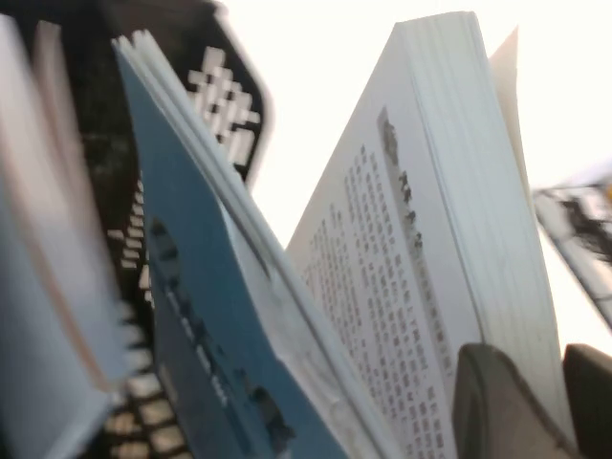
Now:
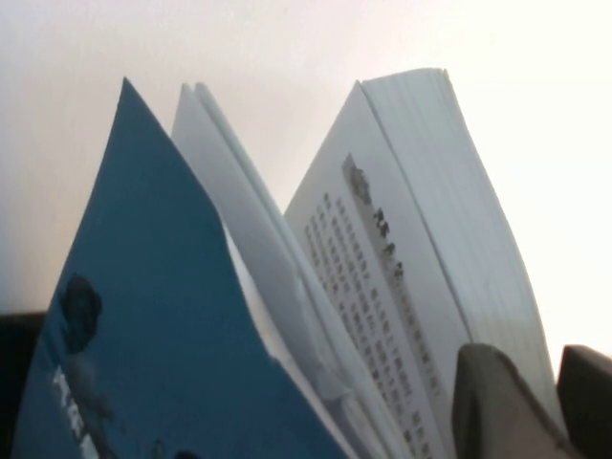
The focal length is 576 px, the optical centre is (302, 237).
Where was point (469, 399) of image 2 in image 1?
on the gripper
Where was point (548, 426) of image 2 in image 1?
on the gripper
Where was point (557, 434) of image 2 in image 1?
on the gripper
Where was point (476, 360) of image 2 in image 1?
on the gripper
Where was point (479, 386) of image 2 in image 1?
on the gripper
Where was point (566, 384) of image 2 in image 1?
on the gripper
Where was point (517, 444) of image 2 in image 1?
on the gripper
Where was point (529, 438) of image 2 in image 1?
on the gripper
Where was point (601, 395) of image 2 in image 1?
on the gripper
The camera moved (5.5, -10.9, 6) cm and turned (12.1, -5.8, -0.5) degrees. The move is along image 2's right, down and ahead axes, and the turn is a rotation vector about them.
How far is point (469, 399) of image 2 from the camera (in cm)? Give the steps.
Match in image 1: it moves with the camera, so can't triangulate
Depth by eye ~ 9.7 cm
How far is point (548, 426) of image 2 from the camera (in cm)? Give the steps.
Match in image 1: it moves with the camera, so can't triangulate
Depth by eye ~ 8.0 cm
